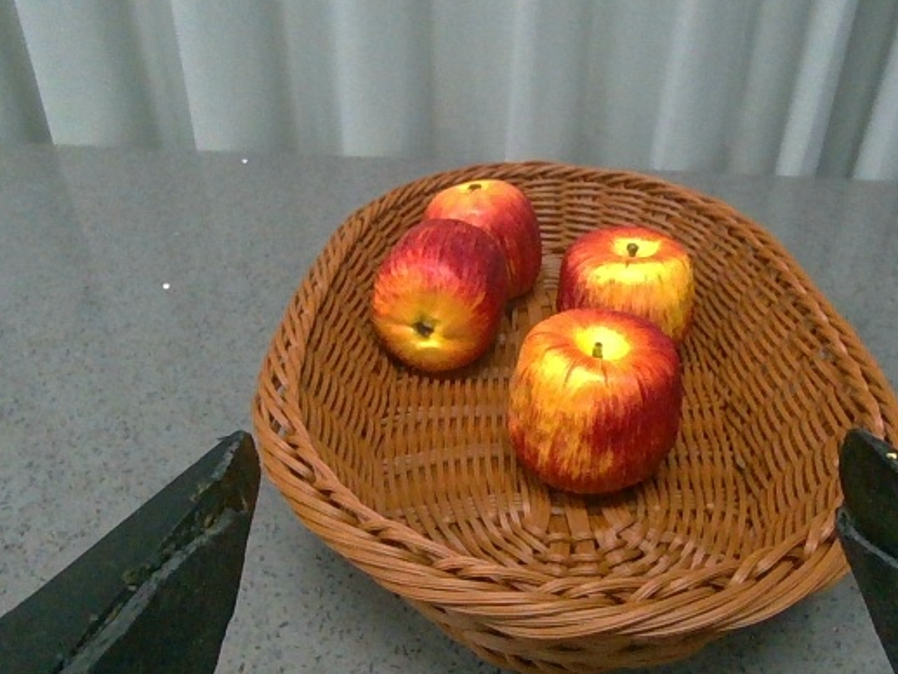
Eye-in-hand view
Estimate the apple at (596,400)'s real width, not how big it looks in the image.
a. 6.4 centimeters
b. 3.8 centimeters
a
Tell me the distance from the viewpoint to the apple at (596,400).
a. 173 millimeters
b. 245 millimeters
b
